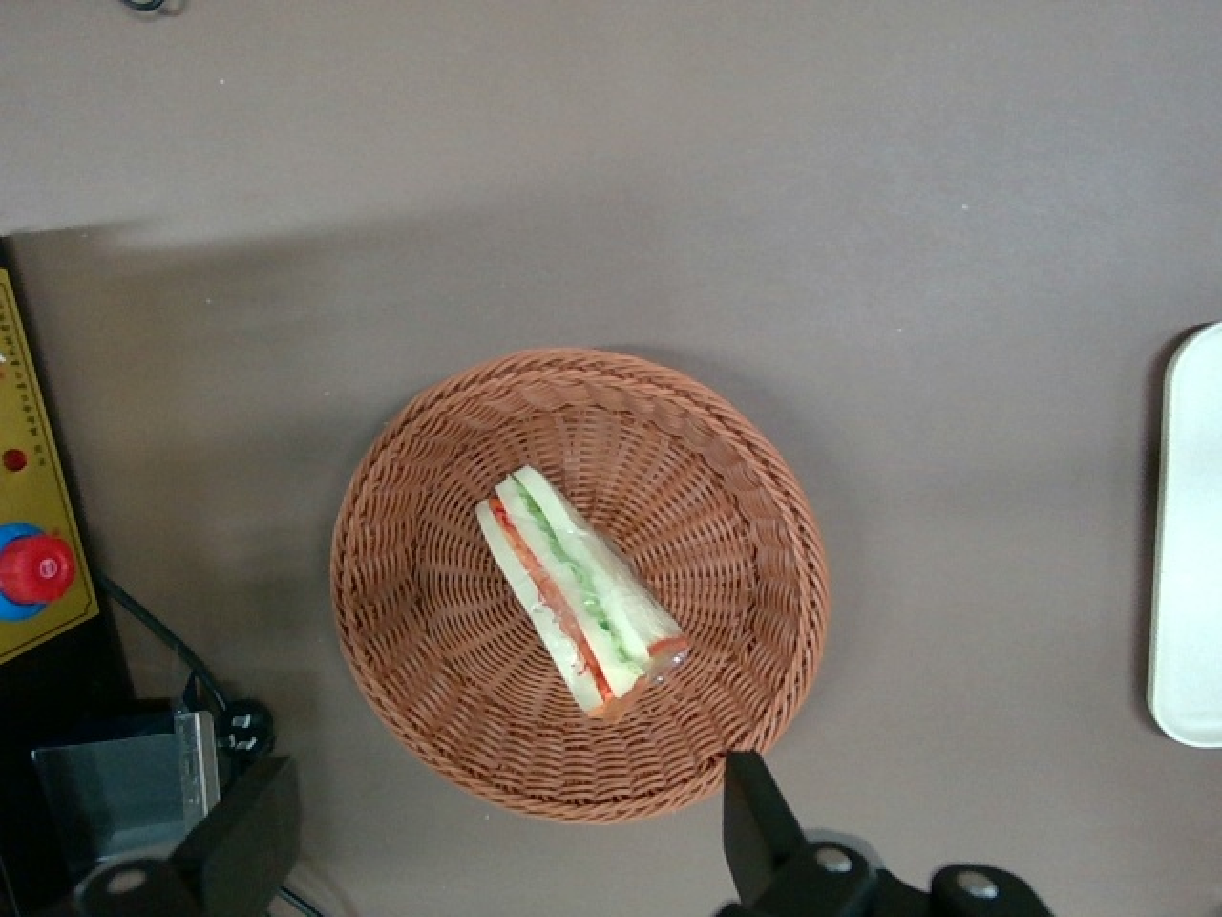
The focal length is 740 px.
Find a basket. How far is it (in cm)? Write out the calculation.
Location: (419, 669)
Edges: (331, 586), (827, 586)
Size in the image = 827 - 331 = 496 px
Physical size ≈ 29.1 cm
Distance = focal length · physical size / size in the image = 740 · 29.1 / 496 = 43.4 cm
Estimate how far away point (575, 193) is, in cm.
43.6
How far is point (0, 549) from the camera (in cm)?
43.1
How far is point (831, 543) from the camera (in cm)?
46.5
